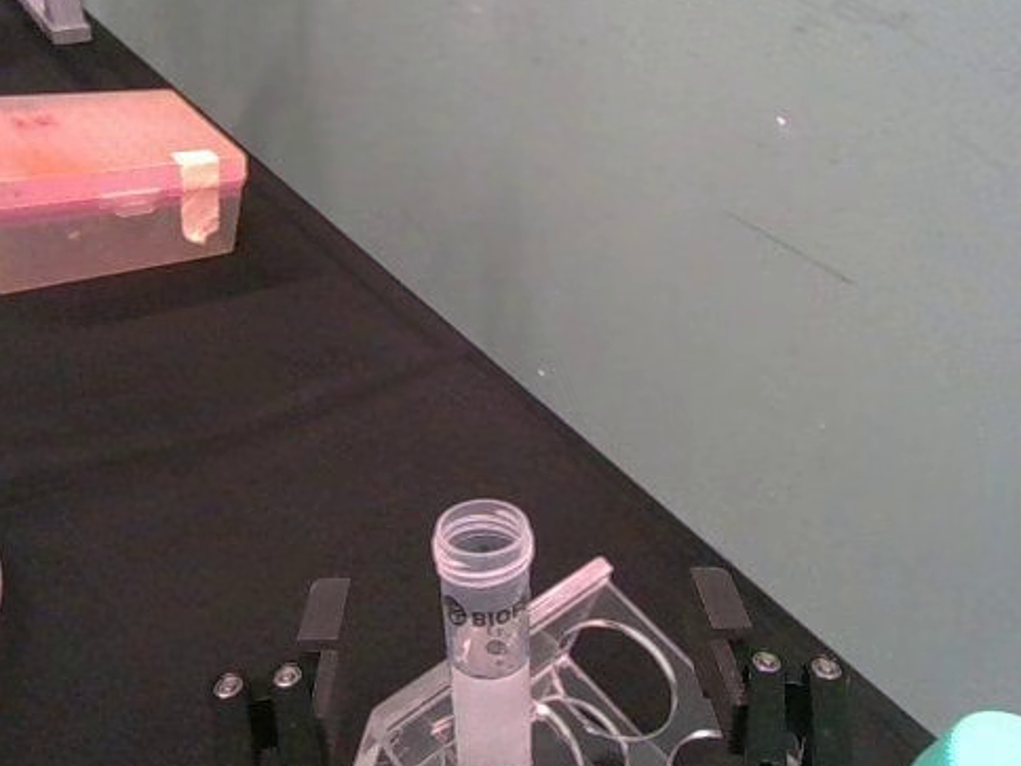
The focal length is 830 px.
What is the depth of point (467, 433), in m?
0.355
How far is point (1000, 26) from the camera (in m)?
0.514
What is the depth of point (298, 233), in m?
0.450
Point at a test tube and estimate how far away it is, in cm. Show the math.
Location: (484, 539)
Opposite edges: (446, 636), (528, 636)
Size in pixels = 528 - 446 = 82 px
Actual size ~ 1.5 cm
Distance = focal length * actual size / size in pixels = 830 * 1.5 / 82 = 15.2 cm
